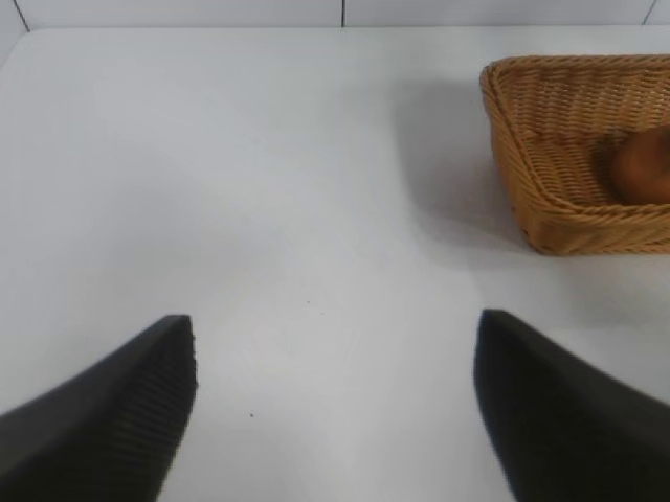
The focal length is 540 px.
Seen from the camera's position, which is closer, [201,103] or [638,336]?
[638,336]

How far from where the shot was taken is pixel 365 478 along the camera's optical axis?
0.34m

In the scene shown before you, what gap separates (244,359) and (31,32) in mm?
520

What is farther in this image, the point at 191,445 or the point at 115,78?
the point at 115,78

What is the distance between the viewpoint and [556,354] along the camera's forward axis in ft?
0.32

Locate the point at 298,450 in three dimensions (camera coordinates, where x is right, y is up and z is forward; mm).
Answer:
(-28, -139, 354)

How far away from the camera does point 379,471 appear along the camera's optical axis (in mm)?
347

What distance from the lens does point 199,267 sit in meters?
0.45

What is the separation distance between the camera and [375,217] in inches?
19.10

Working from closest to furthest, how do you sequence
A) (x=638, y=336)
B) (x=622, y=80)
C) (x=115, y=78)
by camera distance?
(x=638, y=336) < (x=622, y=80) < (x=115, y=78)

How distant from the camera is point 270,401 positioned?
0.37 m

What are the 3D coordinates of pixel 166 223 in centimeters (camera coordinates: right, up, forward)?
(-15.2, 1.2, 47.4)

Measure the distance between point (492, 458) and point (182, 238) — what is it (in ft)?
0.97

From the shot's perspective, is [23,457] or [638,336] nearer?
[23,457]

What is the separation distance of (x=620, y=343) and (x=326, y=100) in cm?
36.8

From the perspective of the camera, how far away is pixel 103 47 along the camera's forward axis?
0.64m

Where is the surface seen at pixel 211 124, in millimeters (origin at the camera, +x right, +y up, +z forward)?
(-134, 116, 559)

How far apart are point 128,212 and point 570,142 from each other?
0.42m

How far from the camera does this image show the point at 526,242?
471 millimetres

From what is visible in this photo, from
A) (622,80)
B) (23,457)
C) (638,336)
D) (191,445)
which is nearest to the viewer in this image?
(23,457)

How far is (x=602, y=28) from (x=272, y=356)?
1.989 feet

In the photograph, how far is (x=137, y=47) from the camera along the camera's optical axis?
0.64 m

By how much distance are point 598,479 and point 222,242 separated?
41.3 cm
